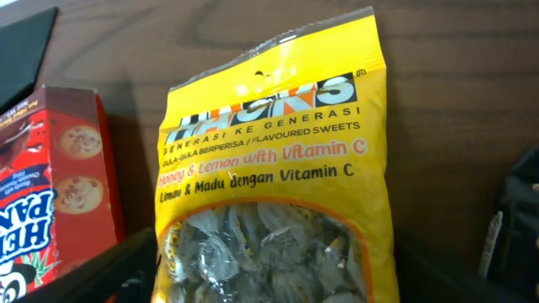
Should someone behind the camera, looking the same way, grab the red box at (61, 214) with their right or left hand if they want to reach across their body?

Right

Would cropping away the right half of the photo leave the part of the red box at (61, 214) in it?

Yes

